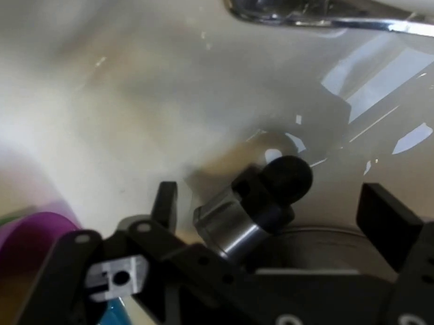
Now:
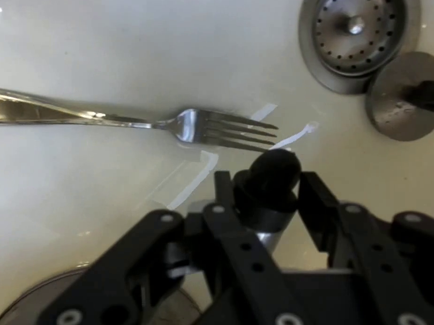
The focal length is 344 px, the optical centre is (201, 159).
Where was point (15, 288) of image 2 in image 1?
hidden
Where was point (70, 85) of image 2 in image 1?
out of view
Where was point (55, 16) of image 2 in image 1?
out of view
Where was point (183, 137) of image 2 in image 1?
out of view
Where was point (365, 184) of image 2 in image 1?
out of view
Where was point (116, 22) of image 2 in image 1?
out of view
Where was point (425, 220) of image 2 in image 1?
on the gripper
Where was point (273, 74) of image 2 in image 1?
out of view
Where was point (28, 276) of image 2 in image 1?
hidden
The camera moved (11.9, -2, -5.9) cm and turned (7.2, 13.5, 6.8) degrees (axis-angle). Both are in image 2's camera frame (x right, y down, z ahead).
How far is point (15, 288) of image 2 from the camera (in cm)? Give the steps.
Same point in image 1: hidden, so can't triangulate
Depth by eye ~ 26.4 cm
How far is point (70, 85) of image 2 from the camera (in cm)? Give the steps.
Same point in image 1: out of view, so can't triangulate
Depth by eye ~ 23.2 cm
